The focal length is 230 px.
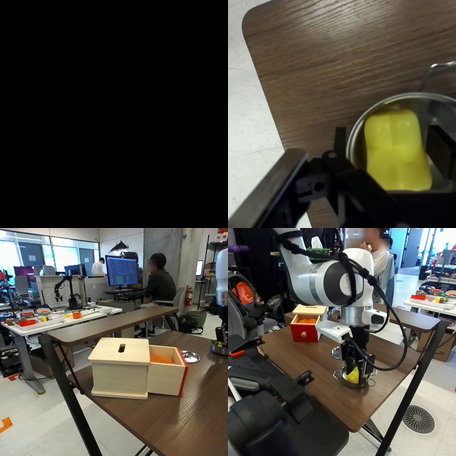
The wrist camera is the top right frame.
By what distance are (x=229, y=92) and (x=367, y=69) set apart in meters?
1.047

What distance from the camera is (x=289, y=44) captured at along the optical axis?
0.200 meters

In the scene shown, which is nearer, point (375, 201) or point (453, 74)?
point (375, 201)

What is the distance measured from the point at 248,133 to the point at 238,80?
25.0 centimetres

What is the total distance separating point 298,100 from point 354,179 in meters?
0.130

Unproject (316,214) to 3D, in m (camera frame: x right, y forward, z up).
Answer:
(-0.025, 0.234, -0.101)

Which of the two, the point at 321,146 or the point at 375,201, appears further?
the point at 321,146

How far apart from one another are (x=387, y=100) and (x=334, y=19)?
7.8cm

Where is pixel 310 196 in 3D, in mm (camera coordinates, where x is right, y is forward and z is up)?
(-16, 117, -41)

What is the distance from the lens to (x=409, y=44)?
176 mm

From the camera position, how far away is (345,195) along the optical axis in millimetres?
97

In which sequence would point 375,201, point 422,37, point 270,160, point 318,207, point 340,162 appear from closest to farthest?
point 375,201 < point 340,162 < point 422,37 < point 318,207 < point 270,160

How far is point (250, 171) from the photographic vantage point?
117.5cm

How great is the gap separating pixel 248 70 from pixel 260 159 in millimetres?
429

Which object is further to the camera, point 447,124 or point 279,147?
point 279,147

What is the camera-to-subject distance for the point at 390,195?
92 mm

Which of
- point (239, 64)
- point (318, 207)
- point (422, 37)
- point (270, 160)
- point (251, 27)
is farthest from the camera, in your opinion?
point (270, 160)

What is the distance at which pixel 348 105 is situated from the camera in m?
0.200

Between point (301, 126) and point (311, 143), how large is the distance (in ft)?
0.062

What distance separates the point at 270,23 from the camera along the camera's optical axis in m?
0.200

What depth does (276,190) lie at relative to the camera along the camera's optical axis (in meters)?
0.095

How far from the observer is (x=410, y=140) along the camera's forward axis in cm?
15.6

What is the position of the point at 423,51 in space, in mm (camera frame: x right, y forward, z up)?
(62, 175, 47)
